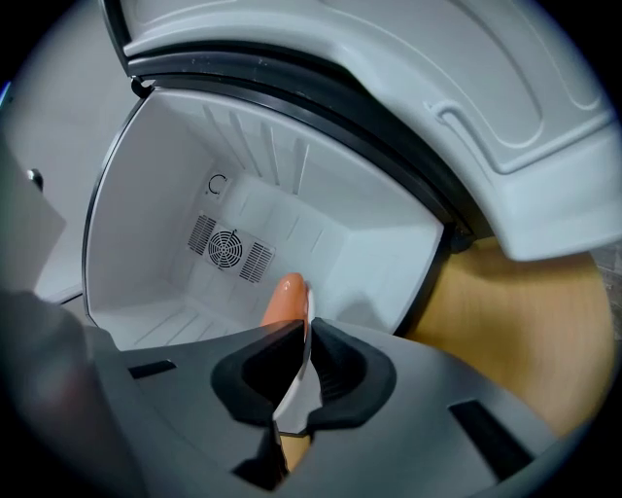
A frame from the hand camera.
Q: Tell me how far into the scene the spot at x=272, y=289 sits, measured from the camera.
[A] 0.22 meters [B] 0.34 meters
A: B
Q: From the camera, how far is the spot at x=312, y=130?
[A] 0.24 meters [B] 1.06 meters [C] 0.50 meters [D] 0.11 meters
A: D
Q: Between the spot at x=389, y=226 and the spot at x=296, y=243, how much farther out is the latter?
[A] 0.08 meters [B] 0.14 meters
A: B
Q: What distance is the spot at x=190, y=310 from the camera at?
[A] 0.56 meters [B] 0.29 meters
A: B
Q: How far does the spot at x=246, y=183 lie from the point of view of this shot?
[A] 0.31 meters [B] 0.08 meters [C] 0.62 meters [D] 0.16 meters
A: A
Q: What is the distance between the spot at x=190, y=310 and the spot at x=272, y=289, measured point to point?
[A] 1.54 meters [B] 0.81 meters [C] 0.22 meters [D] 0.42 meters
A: C
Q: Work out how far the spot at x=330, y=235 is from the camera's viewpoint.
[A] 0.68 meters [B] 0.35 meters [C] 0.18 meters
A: B
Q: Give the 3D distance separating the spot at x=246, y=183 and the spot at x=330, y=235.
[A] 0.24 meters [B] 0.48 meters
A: A
